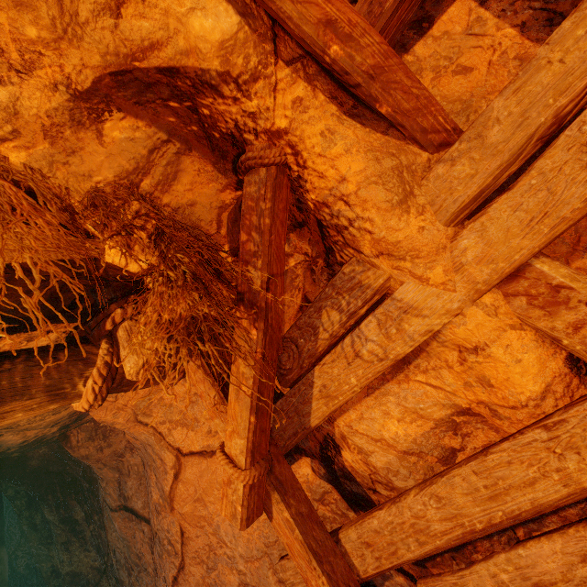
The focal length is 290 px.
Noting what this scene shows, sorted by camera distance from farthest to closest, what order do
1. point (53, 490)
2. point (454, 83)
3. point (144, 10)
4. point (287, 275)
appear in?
point (53, 490) → point (287, 275) → point (454, 83) → point (144, 10)

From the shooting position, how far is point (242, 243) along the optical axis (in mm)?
1432

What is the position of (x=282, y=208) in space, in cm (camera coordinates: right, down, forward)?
(-5, -41, 142)

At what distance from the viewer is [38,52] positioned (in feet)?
3.69

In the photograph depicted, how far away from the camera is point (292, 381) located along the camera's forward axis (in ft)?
5.64

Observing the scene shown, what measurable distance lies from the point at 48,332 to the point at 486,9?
320 cm

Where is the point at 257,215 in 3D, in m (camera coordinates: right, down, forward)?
(-0.17, -0.36, 1.37)

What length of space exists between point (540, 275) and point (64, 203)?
193cm

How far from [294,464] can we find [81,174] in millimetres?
2183

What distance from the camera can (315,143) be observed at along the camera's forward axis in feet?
4.13

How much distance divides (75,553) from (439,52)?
7.18 metres

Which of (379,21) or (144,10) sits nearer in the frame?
(144,10)

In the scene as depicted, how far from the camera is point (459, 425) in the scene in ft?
4.69

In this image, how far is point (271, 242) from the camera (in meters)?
1.38

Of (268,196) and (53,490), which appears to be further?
(53,490)

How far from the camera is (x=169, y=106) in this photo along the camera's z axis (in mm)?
1409

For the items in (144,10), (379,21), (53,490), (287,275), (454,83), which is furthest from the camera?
(53,490)

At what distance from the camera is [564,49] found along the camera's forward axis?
3.29ft

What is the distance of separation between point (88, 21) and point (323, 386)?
1.82 meters

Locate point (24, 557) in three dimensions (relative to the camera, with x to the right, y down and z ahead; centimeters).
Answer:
(-573, 561, 624)

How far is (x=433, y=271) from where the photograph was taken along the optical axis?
1.23 metres

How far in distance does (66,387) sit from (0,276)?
884mm

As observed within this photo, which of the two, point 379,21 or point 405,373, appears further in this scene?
point 405,373
